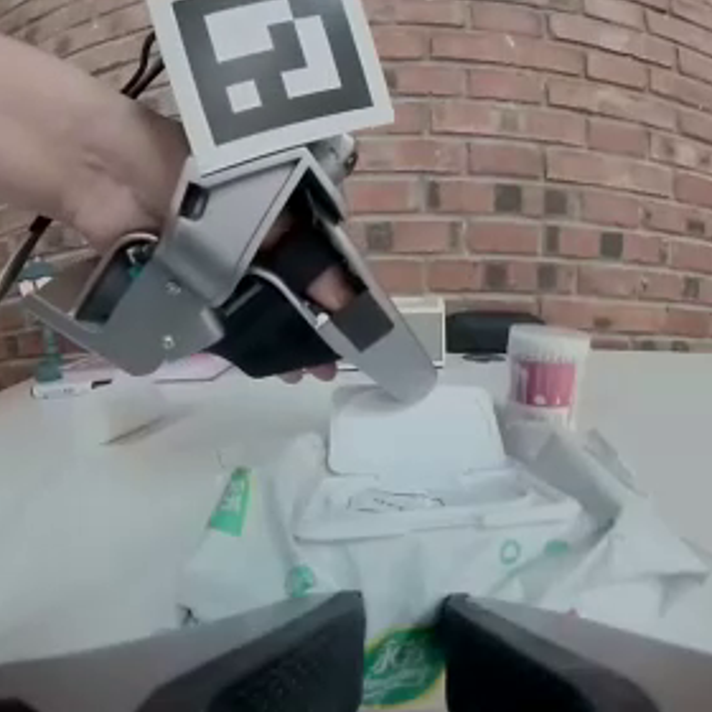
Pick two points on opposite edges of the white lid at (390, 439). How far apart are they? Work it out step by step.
Physical size ≈ 7.6 cm
Edges: (328, 442), (498, 436)
Size in pixels = √((498 - 328)² + (442 - 436)²) = 170 px
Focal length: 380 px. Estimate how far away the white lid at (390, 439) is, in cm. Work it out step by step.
Distance from the camera = focal length × physical size / size in pixels = 380 × 7.6 / 170 = 17.0 cm
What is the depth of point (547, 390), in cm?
23.9
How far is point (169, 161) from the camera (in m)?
0.11
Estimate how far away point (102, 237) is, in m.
0.12
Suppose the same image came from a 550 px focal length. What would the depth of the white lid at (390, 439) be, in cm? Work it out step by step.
Distance from the camera = focal length × physical size / size in pixels = 550 × 7.6 / 170 = 24.6 cm
